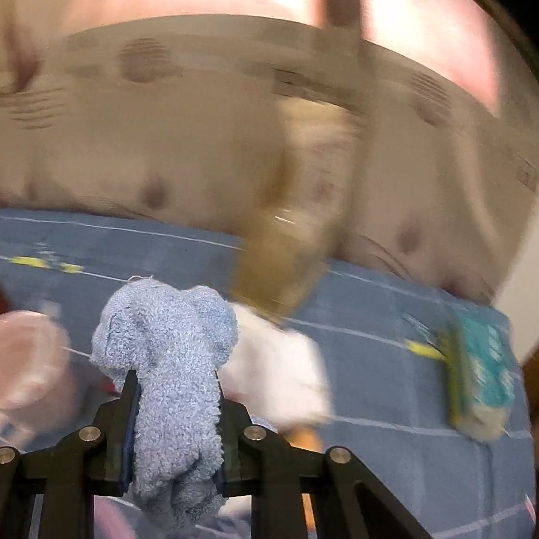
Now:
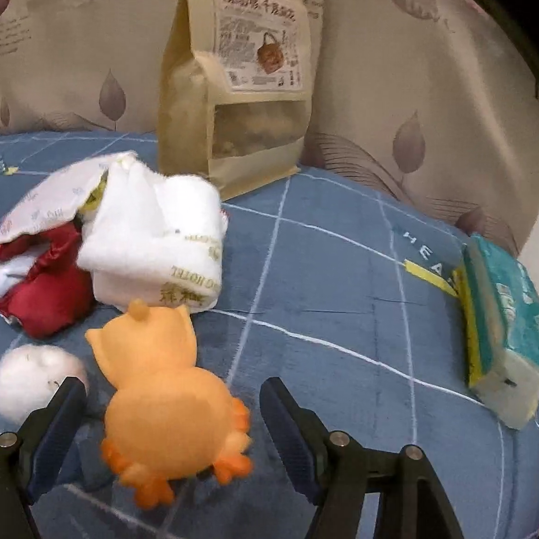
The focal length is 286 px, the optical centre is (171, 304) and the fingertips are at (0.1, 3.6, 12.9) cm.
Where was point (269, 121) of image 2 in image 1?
[320, 245]
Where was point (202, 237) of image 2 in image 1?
[311, 384]
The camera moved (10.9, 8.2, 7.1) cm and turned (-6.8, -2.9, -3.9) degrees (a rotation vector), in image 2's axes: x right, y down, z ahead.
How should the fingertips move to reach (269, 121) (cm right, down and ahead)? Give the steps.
Same point in image 1: (320, 245)
Lens distortion: too large to triangulate
Depth by eye ~ 22.5 cm
Right of the camera ~ 9.6 cm
Down from the camera ~ -17.8 cm
Offset = (right, down, depth) - fingertips = (9.6, -17.8, 22.5) - (0.1, 3.6, 12.9) = (9.5, -21.4, 9.6) cm
Between the fingers? no
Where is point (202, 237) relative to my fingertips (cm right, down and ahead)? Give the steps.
Same point in image 1: (311, 384)
Lens distortion: too large to triangulate
Depth by eye ~ 13.4 cm
Right of the camera = (x - centre x) * depth / focal length = (202 - 171) * 13.4 / 286 = 1.5 cm
Down from the camera = (y - centre y) * depth / focal length = (237 - 304) * 13.4 / 286 = -3.1 cm
Offset = (right, down, depth) - fingertips = (1.5, -3.1, 13.4) - (0.1, 3.6, 12.9) = (1.4, -6.7, 0.5) cm
Between the fingers? no
